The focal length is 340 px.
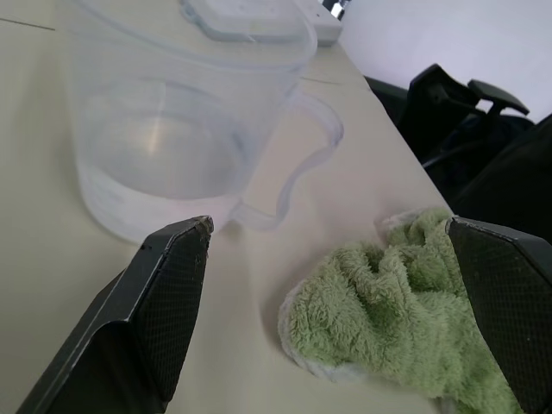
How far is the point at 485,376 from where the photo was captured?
0.157 meters

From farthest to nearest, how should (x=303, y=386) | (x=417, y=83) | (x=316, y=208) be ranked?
(x=417, y=83) > (x=316, y=208) > (x=303, y=386)

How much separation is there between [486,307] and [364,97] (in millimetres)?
336

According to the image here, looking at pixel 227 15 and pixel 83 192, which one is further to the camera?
pixel 227 15

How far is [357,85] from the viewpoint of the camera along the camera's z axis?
1.272 feet

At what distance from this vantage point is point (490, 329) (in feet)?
0.255

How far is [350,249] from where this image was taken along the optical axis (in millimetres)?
181

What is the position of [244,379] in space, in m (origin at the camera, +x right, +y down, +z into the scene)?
(-0.011, 0.071, 0.139)

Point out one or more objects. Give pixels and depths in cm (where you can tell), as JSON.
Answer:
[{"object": "clear cup", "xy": [185, 113]}, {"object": "green cloth", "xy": [388, 319], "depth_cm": 14.8}]

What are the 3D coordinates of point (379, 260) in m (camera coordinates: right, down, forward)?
(0.059, 0.030, 0.189)

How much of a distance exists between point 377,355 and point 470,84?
2.617 feet

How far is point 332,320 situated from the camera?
0.149 metres

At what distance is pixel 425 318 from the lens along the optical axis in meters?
0.149

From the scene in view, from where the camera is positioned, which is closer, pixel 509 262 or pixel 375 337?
pixel 509 262

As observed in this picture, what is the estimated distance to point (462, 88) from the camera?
2.486 feet

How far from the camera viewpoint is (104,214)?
157 mm

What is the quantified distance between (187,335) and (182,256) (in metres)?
0.018
